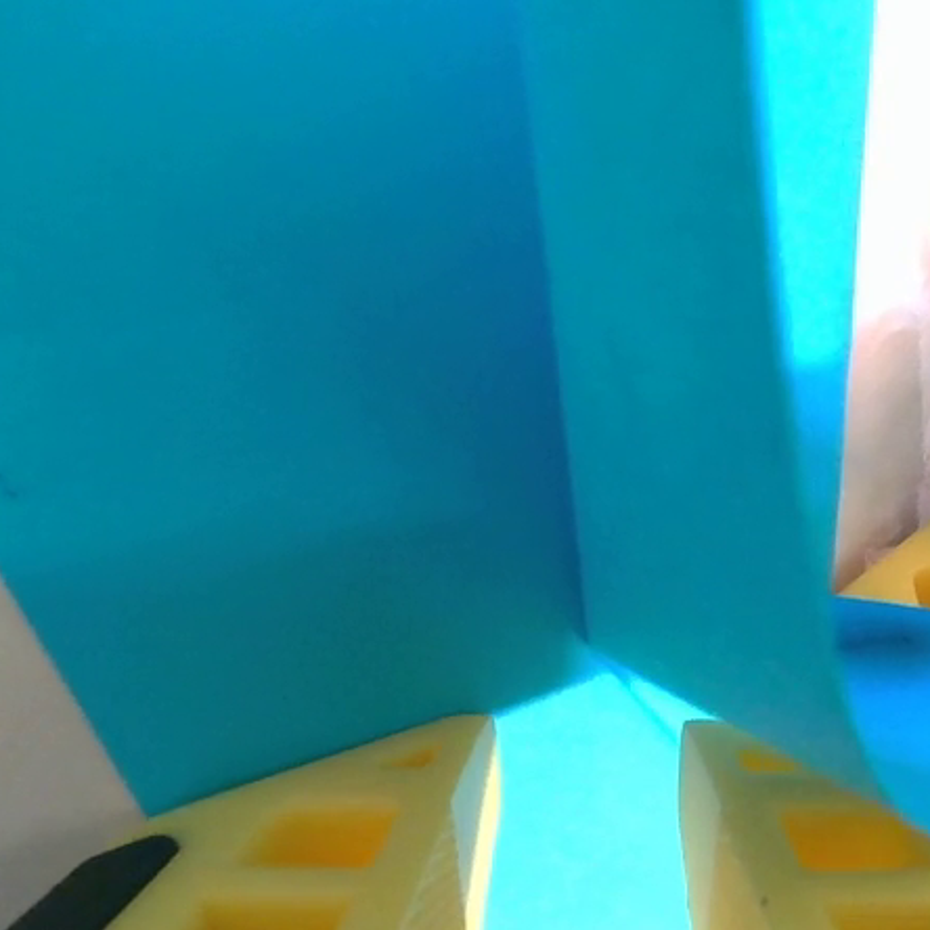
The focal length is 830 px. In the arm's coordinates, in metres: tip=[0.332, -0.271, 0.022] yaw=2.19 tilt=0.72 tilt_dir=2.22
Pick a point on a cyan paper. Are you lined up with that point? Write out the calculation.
Cyan paper: pixel (279, 365)
Where the gripper would land if lowered vertically: (553, 728)
Error right in the picture ≈ -0.024 m
Error up in the picture ≈ 0.050 m
Picture right, in the arm's axes = (cos(yaw), sin(yaw)) = (cos(2.19), sin(2.19)) = (-0.580, 0.814)
Picture up, in the arm's axes = (-sin(yaw), cos(yaw)) = (-0.814, -0.580)
Move = error right × picture right + error up × picture up = -0.024 × (-0.580, 0.814) + 0.050 × (-0.814, -0.580) = (-0.027, -0.049) m
Goal = tip + move = (0.332, -0.271) + (-0.027, -0.049) = (0.305, -0.320) m
Distance to move = √((-0.027)² + (-0.049)²) = 0.056 m
Lined up (within 0.02 m)? 0.056 ≥ 0.02, so no
